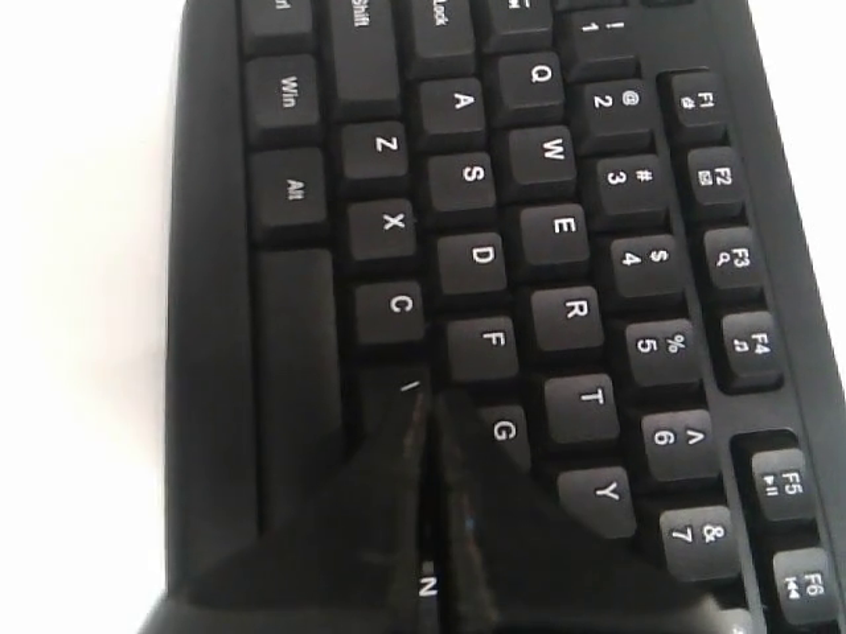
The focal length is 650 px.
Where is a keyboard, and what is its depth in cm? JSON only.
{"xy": [524, 204], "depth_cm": 14.7}
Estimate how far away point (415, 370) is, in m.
0.14
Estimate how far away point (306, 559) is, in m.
0.06
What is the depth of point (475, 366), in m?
0.14
